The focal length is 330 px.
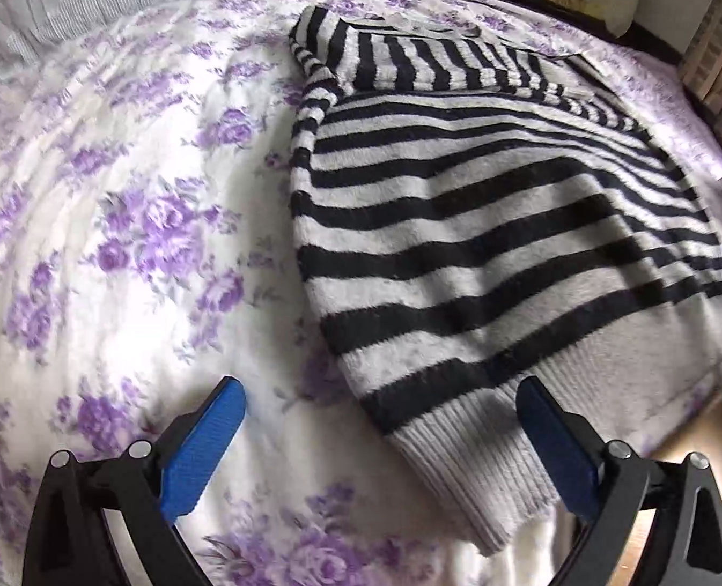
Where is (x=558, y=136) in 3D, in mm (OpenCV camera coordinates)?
(142, -114, 188)

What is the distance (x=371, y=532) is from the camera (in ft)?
0.30

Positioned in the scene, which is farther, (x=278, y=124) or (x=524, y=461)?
(x=278, y=124)

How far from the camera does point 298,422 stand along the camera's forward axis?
0.359ft

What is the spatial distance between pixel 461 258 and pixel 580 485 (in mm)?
105

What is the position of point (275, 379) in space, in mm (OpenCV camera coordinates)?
(-32, 32, 117)

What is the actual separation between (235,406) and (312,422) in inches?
1.09

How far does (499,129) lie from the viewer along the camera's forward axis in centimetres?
18.0

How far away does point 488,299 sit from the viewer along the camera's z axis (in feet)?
0.43

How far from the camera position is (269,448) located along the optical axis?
0.341 ft

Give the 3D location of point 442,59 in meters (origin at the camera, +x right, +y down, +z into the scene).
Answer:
(0.069, -0.206, 0.231)

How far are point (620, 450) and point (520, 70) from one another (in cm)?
35.2

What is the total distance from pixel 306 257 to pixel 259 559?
11.3 centimetres

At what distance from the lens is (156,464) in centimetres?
6.3

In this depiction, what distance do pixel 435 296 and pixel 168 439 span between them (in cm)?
10.9

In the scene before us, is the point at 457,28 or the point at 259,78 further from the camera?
the point at 457,28

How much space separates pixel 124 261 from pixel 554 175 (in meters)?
0.22

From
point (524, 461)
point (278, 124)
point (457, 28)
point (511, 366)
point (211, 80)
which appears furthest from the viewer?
point (457, 28)

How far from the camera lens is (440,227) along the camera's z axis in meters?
0.15

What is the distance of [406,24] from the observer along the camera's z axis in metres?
0.30

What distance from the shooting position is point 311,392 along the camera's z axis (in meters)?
0.12

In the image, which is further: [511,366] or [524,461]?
[511,366]

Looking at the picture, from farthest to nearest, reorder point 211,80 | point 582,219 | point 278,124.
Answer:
point 211,80
point 278,124
point 582,219
